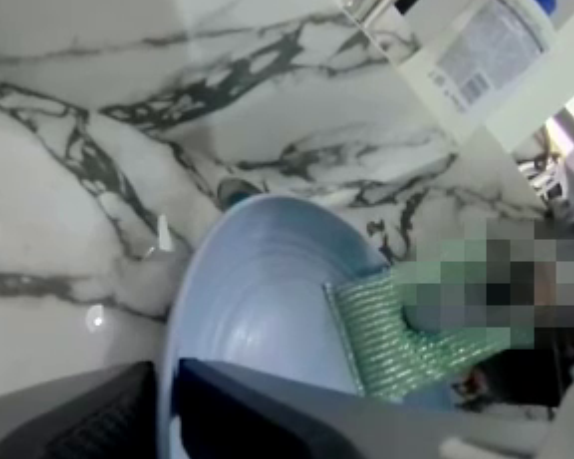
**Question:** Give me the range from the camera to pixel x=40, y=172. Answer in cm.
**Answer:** 10.3

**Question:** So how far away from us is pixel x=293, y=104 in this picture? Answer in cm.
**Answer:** 20.1

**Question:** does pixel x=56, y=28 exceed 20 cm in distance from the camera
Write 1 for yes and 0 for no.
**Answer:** 0

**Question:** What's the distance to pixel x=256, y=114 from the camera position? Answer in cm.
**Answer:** 19.8

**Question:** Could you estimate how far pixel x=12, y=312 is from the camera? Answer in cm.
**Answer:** 7.1

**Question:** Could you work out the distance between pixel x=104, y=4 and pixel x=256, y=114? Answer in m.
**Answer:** 0.116

